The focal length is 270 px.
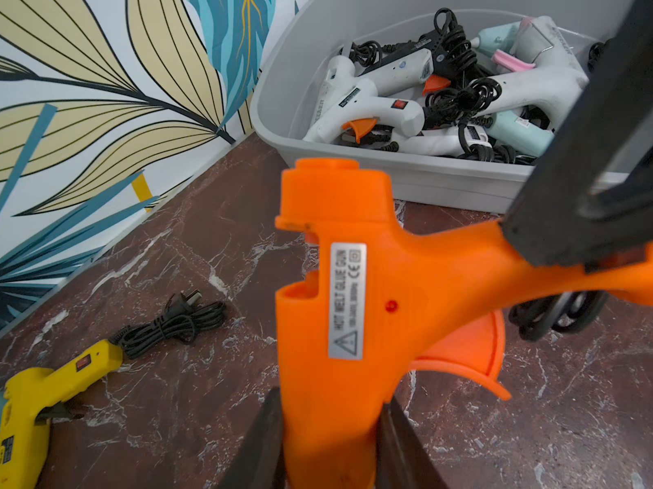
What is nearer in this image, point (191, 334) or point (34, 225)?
point (191, 334)

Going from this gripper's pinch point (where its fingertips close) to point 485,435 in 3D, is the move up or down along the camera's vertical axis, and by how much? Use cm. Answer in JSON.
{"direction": "down", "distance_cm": 9.8}

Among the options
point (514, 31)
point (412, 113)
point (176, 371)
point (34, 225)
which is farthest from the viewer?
point (514, 31)

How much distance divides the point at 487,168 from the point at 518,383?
6.90 inches

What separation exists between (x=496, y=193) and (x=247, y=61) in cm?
38.1

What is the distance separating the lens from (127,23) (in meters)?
0.30

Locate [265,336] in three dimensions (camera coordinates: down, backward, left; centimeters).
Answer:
(9.1, -29.1, 6.5)

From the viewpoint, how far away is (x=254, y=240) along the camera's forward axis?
1.140ft

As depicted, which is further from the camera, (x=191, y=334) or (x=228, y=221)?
(x=228, y=221)

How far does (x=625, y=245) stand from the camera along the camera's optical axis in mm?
55

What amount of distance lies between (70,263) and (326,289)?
48.3 centimetres

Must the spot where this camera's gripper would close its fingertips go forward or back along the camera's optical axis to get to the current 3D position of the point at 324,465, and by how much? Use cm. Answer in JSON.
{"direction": "back", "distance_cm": 2.6}

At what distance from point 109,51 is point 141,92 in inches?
1.79

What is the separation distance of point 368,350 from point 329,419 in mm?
20

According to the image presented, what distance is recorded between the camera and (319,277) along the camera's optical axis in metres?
0.07

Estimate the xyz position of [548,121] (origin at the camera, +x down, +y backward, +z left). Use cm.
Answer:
(-13.3, -31.3, -25.7)

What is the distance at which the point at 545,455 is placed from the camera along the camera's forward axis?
214 millimetres

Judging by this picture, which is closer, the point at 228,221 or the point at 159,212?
the point at 228,221

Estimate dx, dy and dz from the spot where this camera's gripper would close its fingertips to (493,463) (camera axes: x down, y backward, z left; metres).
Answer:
(0.113, -0.121, -0.131)

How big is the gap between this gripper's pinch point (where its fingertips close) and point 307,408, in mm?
26

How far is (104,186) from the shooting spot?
367mm

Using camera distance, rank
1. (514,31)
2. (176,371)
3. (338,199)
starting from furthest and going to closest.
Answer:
(514,31) → (176,371) → (338,199)

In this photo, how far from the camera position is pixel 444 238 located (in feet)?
0.23

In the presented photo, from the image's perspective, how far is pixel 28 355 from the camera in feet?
1.08

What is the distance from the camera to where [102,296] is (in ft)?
1.14

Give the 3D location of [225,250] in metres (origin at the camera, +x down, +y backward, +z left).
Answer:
(0.007, -0.348, 0.127)

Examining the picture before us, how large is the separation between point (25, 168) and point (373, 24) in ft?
1.65
